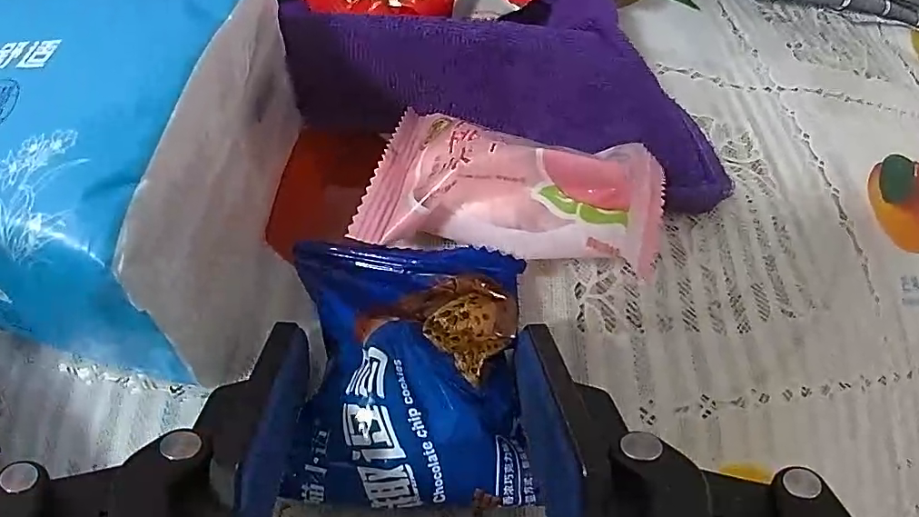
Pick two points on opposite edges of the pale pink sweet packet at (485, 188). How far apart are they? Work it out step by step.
Actual size ≈ 6.8 cm
Edges: (374, 175), (661, 211)
Size in the image = √((661 − 374)² + (211 − 175)²) = 289 px
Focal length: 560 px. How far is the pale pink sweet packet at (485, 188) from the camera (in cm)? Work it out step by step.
Distance = focal length × actual size / size in the image = 560 × 6.8 / 289 = 13.2 cm
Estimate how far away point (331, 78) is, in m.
0.156
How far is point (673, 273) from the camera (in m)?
0.137
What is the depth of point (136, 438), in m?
0.111
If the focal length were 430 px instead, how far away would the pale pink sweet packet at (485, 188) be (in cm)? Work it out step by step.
Distance = focal length × actual size / size in the image = 430 × 6.8 / 289 = 10.1 cm
